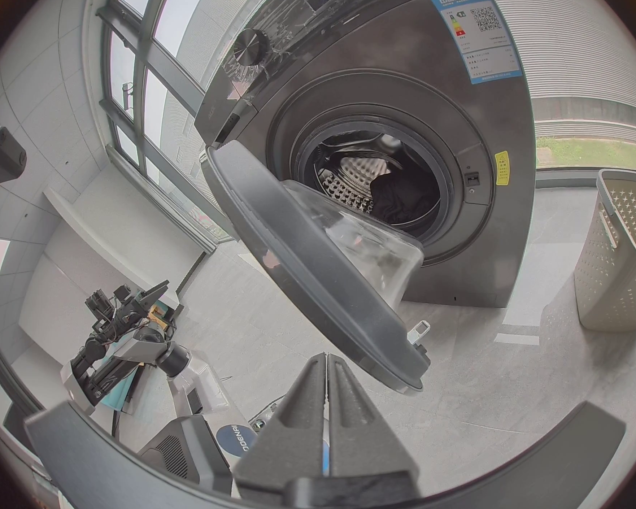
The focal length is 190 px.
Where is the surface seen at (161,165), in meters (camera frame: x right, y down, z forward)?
(-1.908, -1.090, 1.746)

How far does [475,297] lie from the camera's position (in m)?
0.419

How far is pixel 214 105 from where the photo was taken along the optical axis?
0.942ft

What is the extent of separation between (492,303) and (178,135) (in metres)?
2.426

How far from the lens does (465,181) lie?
22.7 centimetres

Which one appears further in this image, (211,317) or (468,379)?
(211,317)

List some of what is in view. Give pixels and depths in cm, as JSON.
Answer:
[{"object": "dark garment", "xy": [404, 196], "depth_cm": 45.1}]

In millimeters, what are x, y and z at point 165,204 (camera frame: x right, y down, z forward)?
(-2623, -863, 2633)

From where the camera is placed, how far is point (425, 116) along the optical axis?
186 millimetres

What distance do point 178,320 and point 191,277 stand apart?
979 millimetres

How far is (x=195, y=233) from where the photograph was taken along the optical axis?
9.720 ft

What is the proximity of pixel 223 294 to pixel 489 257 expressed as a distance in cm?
196.7

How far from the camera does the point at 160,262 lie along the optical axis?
2710mm

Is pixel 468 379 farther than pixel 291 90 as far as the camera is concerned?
Yes

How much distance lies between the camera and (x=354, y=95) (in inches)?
7.97

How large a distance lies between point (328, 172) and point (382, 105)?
469 millimetres

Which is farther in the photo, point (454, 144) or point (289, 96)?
point (289, 96)

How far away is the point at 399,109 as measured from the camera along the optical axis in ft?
0.640
